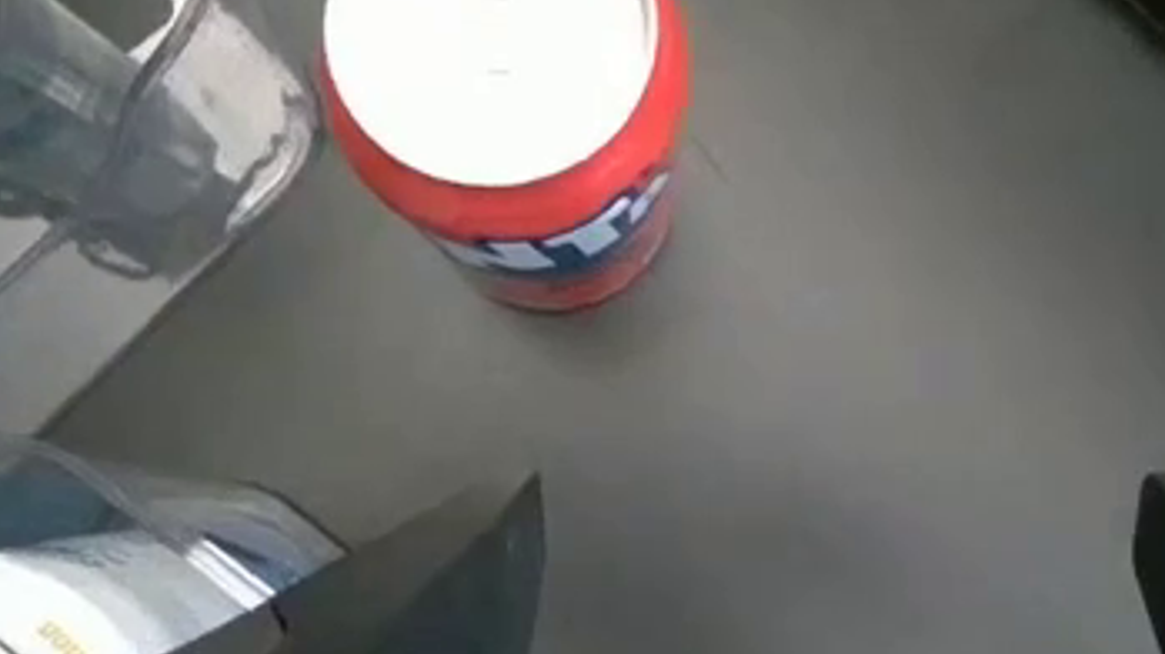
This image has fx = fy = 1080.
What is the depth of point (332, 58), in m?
0.178
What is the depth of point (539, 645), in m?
0.286
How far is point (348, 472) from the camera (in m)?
0.287
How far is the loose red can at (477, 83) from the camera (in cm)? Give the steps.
Real size ≈ 6.2 cm
Edges: (323, 60), (686, 115)
Size in the image = sqrt((686 - 323)^2 + (115 - 60)^2) = 367 px
Depth = focal length * real size / size in the image = 1080 * 6.2 / 367 = 18.2 cm
